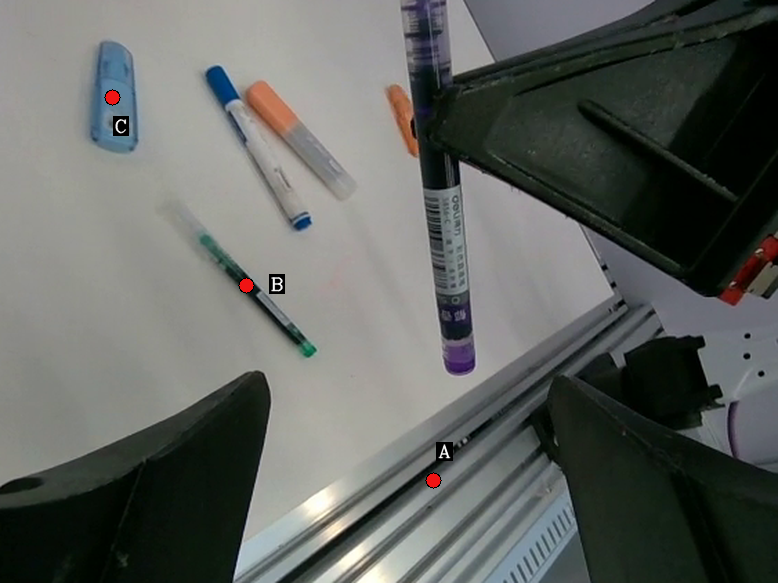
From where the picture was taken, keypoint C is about 34.9 cm away.
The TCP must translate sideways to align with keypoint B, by 12.1 cm to the left.
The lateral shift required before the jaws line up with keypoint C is 20.2 cm to the left.
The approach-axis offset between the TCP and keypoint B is 17.9 cm.
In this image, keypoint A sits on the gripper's right.
